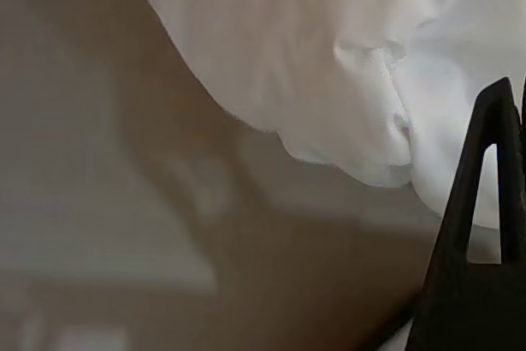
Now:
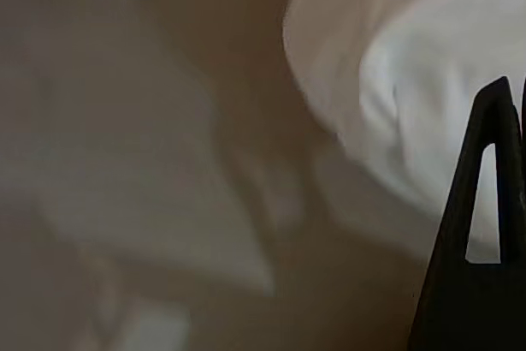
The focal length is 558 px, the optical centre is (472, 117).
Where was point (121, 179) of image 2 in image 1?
[16, 199]
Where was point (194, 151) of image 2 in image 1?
[98, 155]
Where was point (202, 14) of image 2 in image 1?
[78, 0]
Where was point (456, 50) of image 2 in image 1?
out of view
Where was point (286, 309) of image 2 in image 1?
[234, 305]
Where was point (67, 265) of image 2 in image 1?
out of view
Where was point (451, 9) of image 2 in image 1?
out of view
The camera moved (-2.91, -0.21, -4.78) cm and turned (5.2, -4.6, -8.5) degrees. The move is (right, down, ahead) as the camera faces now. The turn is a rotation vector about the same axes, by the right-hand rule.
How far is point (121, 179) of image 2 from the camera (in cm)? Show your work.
In image 1: (16, 199)
Lens distortion: too large to triangulate
Depth by eye ≈ 69.2 cm
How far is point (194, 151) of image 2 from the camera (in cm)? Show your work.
In image 1: (98, 155)
Lens distortion: too large to triangulate
Depth by eye ≈ 73.3 cm
